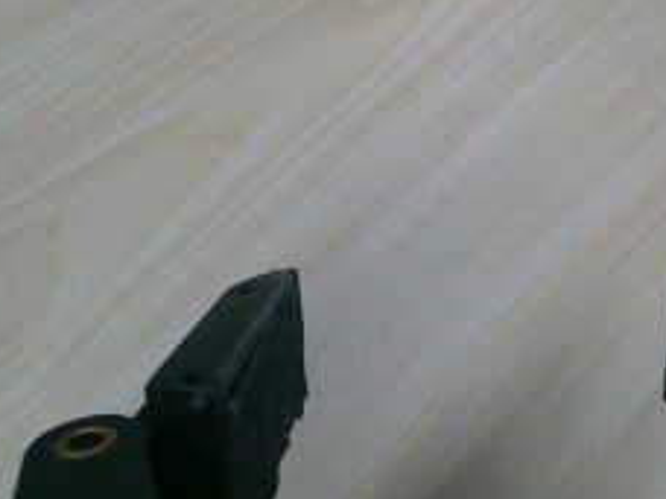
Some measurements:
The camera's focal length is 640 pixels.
[request] Which is farther from the spot the photo was taken from, the spot at pixel (544, 185) or the spot at pixel (203, 68)? Use a full sentence.
[reply] Comparing how far the spot at pixel (544, 185) and the spot at pixel (203, 68) are from the camera, the farther is the spot at pixel (203, 68).
[request] Does the camera see the spot at pixel (527, 424) from a shorter distance than the spot at pixel (159, 161)? Write 1 for yes and 0 for no.
[reply] 1
[request] how far between the spot at pixel (235, 24) and the spot at pixel (544, 185)
Give it in centimeters. Use a full sentence.
[reply] Between the spot at pixel (235, 24) and the spot at pixel (544, 185), the distance is 11.4 cm.
